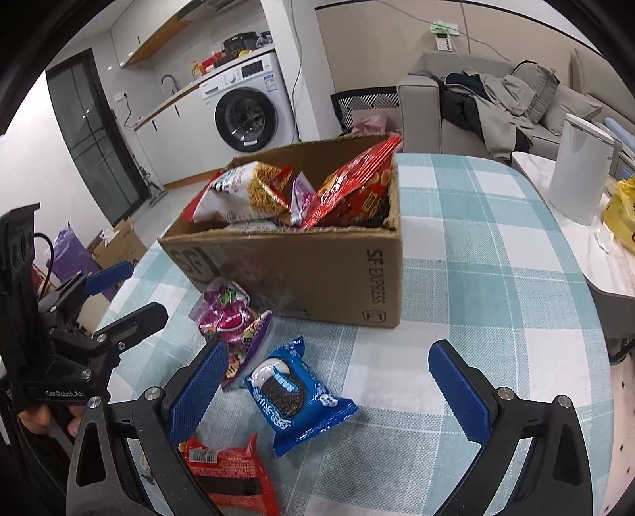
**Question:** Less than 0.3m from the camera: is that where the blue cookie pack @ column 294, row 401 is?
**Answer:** yes

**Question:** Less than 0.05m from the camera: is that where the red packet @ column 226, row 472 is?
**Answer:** no

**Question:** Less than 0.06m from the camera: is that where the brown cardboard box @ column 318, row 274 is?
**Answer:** no

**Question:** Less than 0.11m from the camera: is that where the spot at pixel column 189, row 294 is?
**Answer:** no

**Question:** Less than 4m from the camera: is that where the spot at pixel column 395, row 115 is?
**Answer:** yes

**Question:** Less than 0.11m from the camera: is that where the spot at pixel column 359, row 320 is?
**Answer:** no

